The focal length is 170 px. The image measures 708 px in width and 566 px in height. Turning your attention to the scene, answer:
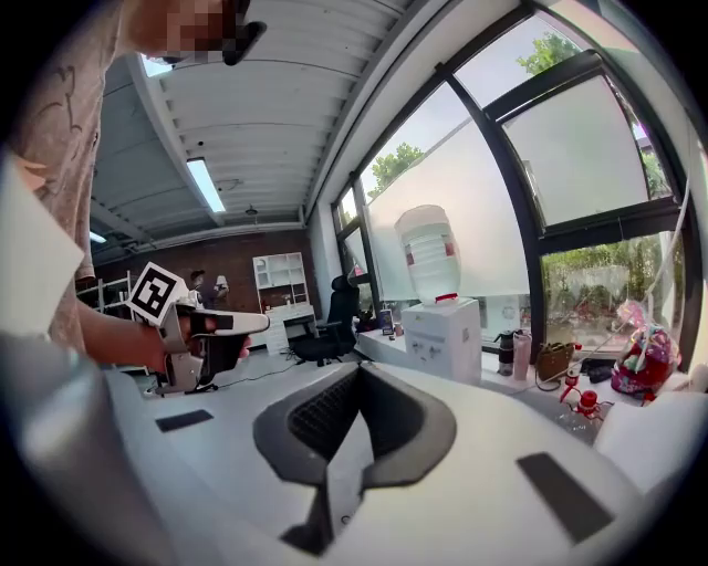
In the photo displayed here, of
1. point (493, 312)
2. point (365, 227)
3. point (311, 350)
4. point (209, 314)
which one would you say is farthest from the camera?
point (365, 227)

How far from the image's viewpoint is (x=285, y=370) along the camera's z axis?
2065 mm

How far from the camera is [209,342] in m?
0.19

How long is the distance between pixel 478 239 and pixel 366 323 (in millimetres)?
1619

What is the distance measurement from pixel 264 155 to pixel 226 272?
247.2cm

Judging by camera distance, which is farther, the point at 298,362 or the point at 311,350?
the point at 298,362

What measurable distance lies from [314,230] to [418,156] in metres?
2.46

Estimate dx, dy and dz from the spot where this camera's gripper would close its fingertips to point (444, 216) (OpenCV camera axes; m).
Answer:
(0.413, -0.363, 0.610)

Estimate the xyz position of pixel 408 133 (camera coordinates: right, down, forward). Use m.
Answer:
(0.473, -1.399, 1.240)

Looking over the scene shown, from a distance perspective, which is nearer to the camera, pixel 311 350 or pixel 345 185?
pixel 311 350

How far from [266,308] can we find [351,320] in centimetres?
231.8

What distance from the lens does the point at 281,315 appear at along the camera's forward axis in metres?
3.00

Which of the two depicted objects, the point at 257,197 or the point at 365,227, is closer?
the point at 365,227

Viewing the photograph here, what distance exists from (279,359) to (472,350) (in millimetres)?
2749

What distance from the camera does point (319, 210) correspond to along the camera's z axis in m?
2.87

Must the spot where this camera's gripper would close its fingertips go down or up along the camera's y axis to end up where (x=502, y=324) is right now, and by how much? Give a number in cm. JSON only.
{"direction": "down", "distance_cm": 24.4}

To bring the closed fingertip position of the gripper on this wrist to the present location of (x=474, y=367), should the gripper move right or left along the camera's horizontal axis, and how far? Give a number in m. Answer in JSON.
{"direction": "right", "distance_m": 0.581}

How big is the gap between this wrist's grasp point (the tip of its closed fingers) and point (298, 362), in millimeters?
2646

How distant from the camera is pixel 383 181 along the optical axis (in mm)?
1729

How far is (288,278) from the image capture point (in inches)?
130.97

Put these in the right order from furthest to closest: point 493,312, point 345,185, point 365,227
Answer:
point 345,185 → point 365,227 → point 493,312

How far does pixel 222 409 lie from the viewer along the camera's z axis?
47.04 inches

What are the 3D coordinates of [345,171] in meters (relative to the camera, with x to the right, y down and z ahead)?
(-0.178, -1.530, 2.094)

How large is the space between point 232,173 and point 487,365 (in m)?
3.44

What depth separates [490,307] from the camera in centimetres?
99.7

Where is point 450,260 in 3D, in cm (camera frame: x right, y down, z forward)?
(41.3, -9.5, 69.3)

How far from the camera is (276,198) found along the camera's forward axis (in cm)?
278.8
